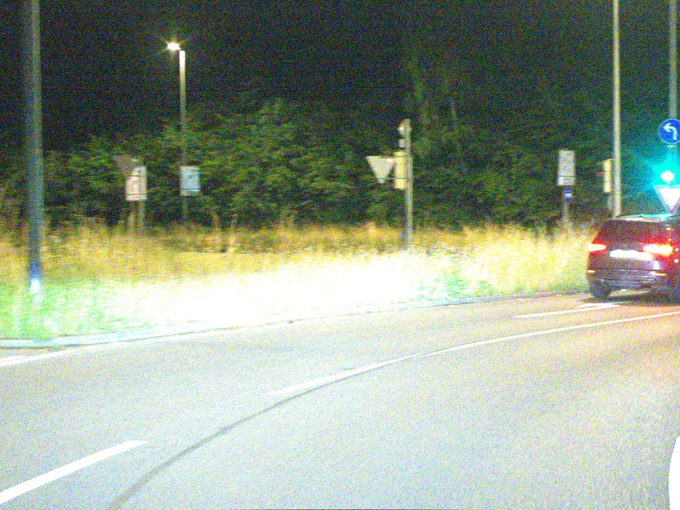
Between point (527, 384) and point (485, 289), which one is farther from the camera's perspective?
point (485, 289)

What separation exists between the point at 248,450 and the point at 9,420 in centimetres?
205

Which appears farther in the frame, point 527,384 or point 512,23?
point 512,23

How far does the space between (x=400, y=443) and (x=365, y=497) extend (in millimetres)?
2063

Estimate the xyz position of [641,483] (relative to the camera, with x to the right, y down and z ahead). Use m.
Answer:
(1.83, 1.38, 8.85)

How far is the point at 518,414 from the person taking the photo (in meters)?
11.7

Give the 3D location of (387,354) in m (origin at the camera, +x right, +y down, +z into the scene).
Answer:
(0.52, 1.10, 16.18)

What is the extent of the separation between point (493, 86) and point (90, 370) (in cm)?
5788

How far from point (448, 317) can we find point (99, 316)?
265 inches

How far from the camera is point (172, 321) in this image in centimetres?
1761

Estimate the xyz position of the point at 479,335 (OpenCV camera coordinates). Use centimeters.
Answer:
(180, 103, 1881)

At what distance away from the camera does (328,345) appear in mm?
17042

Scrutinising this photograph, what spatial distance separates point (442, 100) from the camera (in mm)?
68519

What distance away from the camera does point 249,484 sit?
8446mm

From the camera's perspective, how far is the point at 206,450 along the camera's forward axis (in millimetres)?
9493

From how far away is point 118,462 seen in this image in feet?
29.6

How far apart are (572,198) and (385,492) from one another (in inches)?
2317

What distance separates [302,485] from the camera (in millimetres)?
8460

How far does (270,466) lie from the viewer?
8949mm

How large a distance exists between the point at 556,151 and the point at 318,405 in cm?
5750

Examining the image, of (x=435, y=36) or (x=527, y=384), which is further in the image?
(x=435, y=36)

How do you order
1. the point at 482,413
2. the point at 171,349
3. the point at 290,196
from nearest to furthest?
the point at 482,413 < the point at 171,349 < the point at 290,196

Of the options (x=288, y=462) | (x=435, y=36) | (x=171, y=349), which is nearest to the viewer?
(x=288, y=462)
